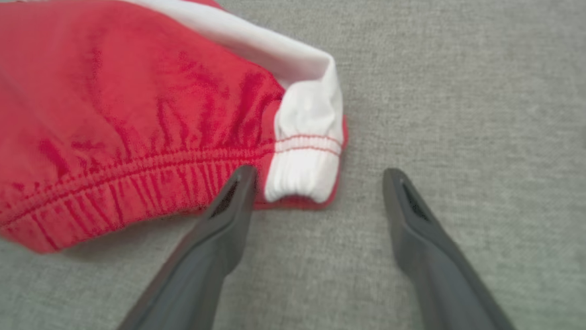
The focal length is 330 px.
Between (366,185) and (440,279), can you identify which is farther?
(366,185)

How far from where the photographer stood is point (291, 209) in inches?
3.97

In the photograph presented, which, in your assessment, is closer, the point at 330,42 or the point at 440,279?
the point at 440,279

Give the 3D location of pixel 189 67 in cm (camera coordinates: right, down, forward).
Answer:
(-3.5, -3.3, 11.2)

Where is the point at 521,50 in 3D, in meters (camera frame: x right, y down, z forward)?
(0.085, -0.043, 0.111)

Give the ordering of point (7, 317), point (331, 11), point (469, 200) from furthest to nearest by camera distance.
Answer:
1. point (331, 11)
2. point (7, 317)
3. point (469, 200)

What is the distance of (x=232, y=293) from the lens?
9.3cm

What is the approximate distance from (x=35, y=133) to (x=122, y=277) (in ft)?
0.166

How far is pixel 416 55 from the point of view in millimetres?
123

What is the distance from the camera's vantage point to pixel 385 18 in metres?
0.141

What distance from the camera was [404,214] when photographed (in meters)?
0.081

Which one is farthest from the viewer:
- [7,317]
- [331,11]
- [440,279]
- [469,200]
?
[331,11]

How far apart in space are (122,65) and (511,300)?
133mm

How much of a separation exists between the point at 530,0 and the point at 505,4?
11 mm

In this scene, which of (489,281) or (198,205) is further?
(198,205)

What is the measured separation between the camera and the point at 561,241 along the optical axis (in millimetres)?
75

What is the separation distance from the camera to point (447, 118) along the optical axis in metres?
0.103

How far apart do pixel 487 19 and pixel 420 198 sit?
9.2 centimetres

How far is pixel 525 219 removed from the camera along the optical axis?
0.264 feet

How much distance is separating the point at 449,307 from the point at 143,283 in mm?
86

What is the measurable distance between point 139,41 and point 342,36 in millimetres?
80

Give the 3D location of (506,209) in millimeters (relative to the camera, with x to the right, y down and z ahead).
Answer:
(58, 12, 83)

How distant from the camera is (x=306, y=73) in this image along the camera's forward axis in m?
0.110
